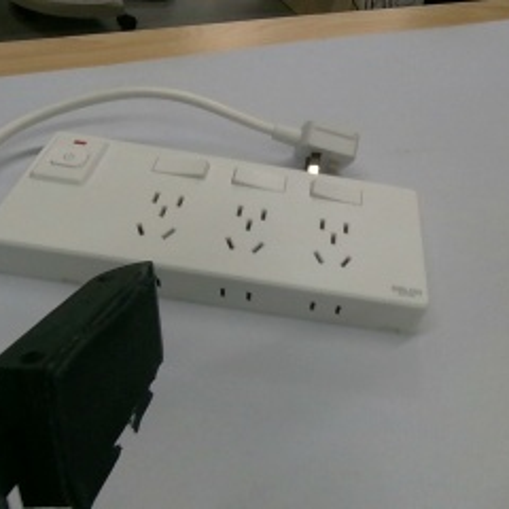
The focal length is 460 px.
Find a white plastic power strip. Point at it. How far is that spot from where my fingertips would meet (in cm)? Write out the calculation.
Where the fingertips would meet: at (345, 285), depth ≈ 11.4 cm
White plastic power strip: at (270, 238), depth ≈ 23.3 cm
Ahead = object depth - fingertip depth = 23.3 - 11.4 = 11.9 cm
Right of the fingertips ≈ -2.7 cm
Down from the fingertips ≈ -1.6 cm
Distance = √(ahead² + right² + down²) = √(11.9² + (-2.7)² + (-1.6)²) = 12.3 cm
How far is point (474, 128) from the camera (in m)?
0.38
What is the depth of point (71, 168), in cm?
24.2
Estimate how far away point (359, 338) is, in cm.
23.2
